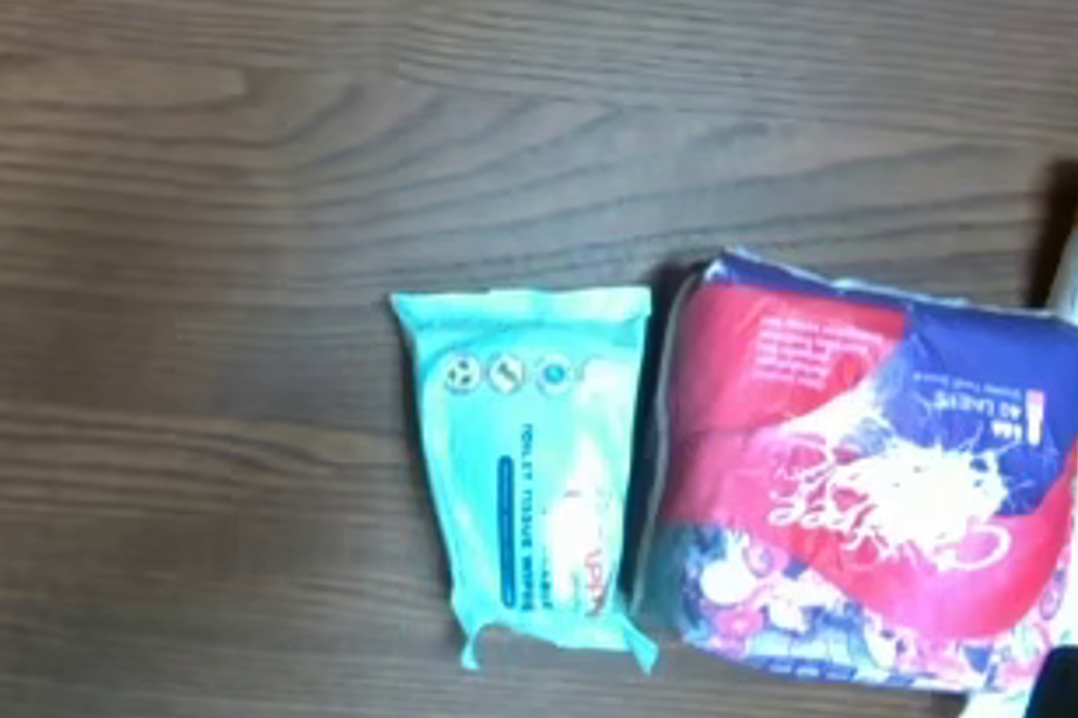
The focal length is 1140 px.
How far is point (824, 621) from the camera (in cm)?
35.1
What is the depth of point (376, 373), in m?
0.403
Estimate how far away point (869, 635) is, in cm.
35.3
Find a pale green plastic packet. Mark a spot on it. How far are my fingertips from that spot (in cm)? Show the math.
Where the fingertips would meet: at (392, 712), depth ~ 9.5 cm
Pale green plastic packet: at (526, 355), depth ~ 37.9 cm
Ahead = object depth - fingertip depth = 37.9 - 9.5 = 28.4 cm
Right of the fingertips ~ 4.2 cm
Down from the fingertips ~ -1.8 cm
Straight-line distance = sqrt(ahead**2 + right**2 + down**2) = sqrt(28.4**2 + 4.2**2 + (-1.8)**2) = 28.8 cm
